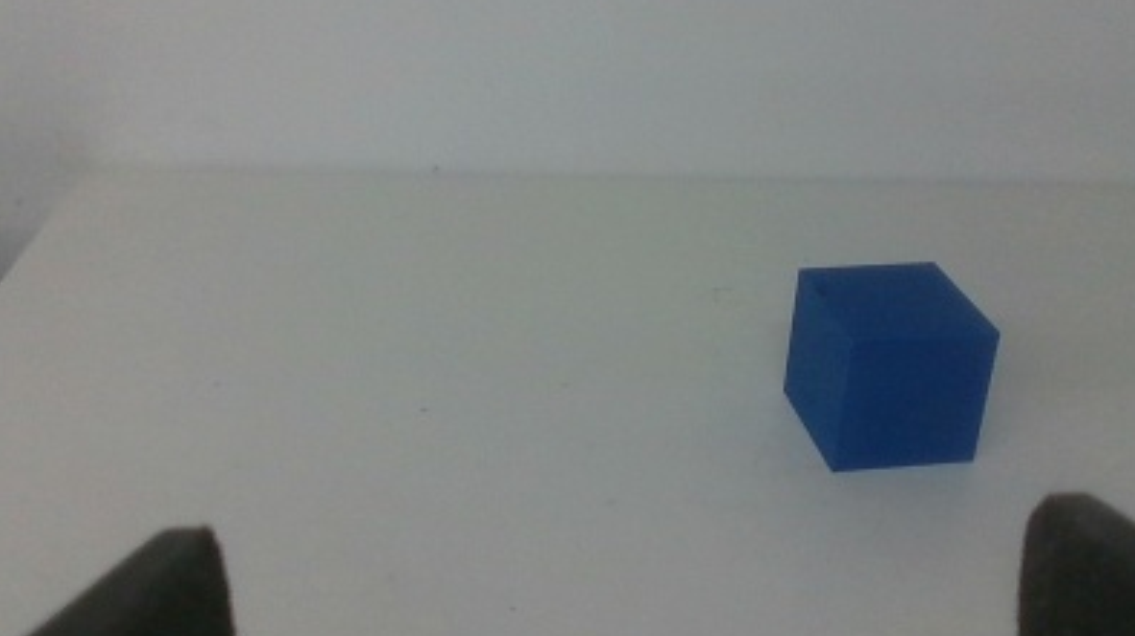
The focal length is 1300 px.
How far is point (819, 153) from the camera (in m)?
0.672
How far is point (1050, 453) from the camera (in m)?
0.462
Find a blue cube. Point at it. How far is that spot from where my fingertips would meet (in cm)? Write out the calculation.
Where the fingertips would meet: at (638, 613), depth ≈ 11.9 cm
Blue cube: at (891, 364), depth ≈ 42.2 cm
Ahead = object depth − fingertip depth = 42.2 − 11.9 = 30.3 cm
Right of the fingertips ≈ 9.2 cm
Down from the fingertips ≈ -0.2 cm
Total distance = √(ahead² + right² + down²) = √(30.3² + 9.2² + (-0.2)²) = 31.7 cm
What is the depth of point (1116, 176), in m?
0.684
